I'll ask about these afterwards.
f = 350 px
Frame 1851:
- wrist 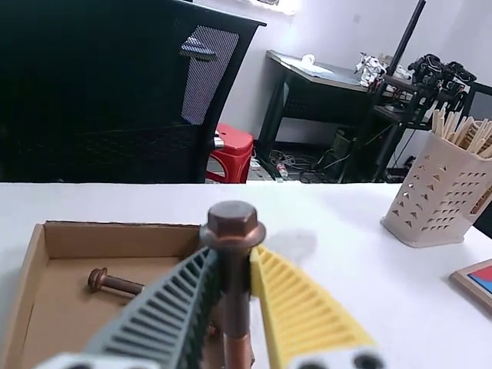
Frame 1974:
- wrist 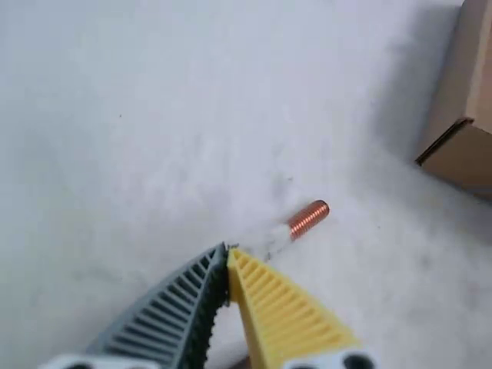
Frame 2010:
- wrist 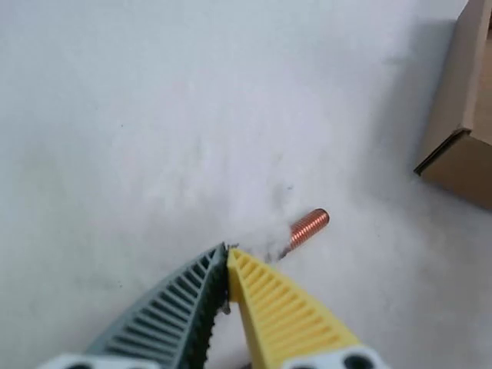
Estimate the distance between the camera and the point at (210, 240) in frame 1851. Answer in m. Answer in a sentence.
Relative to the camera, the point at (210, 240) in frame 1851 sits at a depth of 0.1m.
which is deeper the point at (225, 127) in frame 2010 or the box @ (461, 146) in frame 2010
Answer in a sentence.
Depth comparison of the point at (225, 127) in frame 2010 and the box @ (461, 146) in frame 2010: the farther is the point at (225, 127) in frame 2010.
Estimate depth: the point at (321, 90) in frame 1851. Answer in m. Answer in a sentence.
The picture puts the point at (321, 90) in frame 1851 at a depth of 2.1m.
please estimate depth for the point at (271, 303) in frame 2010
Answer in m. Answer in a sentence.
Relative to the camera, the point at (271, 303) in frame 2010 sits at a depth of 0.1m.
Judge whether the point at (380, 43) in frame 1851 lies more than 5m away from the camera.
no
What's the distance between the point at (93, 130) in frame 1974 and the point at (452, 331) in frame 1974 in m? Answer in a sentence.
The segment joining the point at (93, 130) in frame 1974 and the point at (452, 331) in frame 1974 has a length of 0.2m.
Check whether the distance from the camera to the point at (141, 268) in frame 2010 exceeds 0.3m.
no
